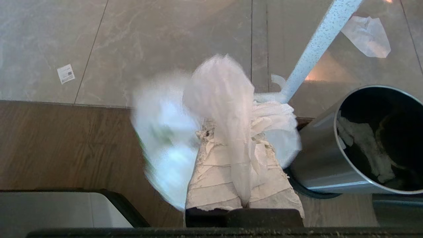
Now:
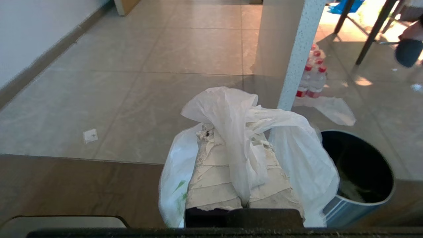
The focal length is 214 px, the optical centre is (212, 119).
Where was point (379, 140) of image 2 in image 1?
[413, 77]
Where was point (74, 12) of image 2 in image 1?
out of view
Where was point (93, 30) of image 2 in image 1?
out of view
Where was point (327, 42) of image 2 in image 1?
out of view
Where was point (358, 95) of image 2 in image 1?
[401, 13]
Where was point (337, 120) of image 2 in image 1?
[367, 51]
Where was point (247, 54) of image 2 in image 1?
out of view
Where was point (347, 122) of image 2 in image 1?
[379, 53]
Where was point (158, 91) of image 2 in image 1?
[142, 10]
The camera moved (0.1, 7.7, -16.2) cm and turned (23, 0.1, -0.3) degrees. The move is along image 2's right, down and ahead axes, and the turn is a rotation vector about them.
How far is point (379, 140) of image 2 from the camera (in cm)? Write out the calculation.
Same point in image 1: (413, 77)
Lens distortion: small
Without the rotation = (413, 77) rotated by (-23, -0.1, 0.3) degrees = (413, 165)
Parallax in x = 413 - 379 = 34 px
Pixels from centre = 413 - 212 = 201 px
Depth = (focal length * move right - pixels from centre * move ahead) / parallax = (214 * 0.1 - 201 * (-16.2)) / 34 = (21.4 - (-3256.2)) / 34 = 3277.6 / 34 = 96.4 cm
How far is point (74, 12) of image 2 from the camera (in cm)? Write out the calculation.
Same point in image 1: out of view, so can't triangulate
Depth: about 157.5 cm
